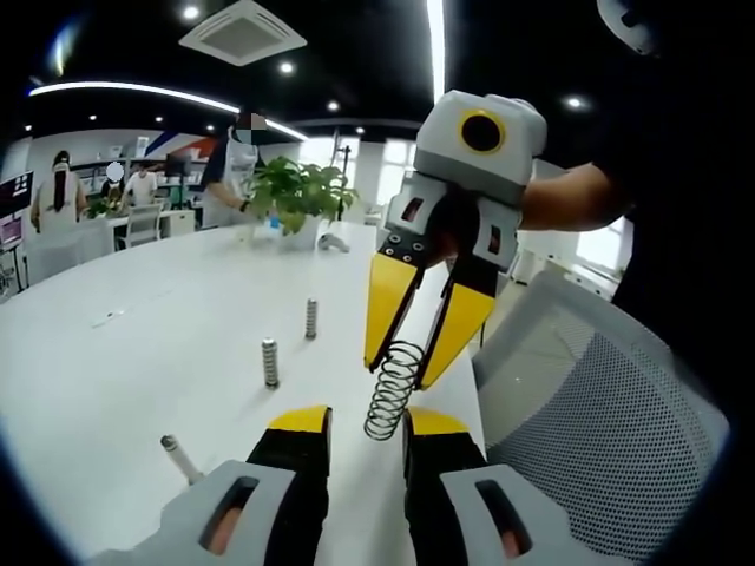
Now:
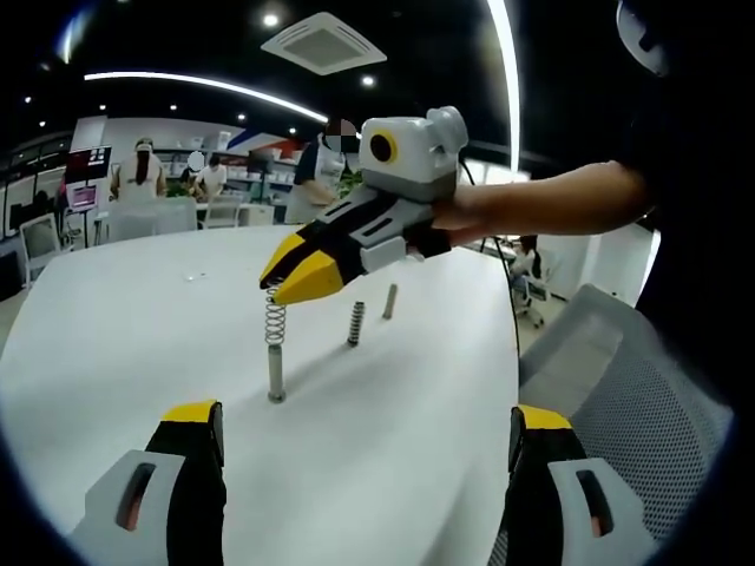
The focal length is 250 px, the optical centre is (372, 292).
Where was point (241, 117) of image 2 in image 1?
[159, 119]
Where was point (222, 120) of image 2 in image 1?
[141, 125]
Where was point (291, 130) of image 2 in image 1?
[209, 127]
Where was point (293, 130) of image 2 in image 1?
[210, 127]
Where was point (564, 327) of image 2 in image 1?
[525, 318]
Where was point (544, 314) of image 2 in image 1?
hidden
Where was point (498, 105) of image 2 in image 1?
[423, 81]
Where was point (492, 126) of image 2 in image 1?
[414, 104]
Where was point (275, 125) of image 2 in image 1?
[193, 124]
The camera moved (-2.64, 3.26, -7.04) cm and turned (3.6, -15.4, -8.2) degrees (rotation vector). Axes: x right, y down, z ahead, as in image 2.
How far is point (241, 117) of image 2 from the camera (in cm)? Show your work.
In image 1: (159, 119)
Lens distortion: too large to triangulate
Depth by eye ≈ 371.0 cm
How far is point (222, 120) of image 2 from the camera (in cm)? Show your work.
In image 1: (141, 125)
Lens distortion: too large to triangulate
Depth by eye ≈ 346.3 cm
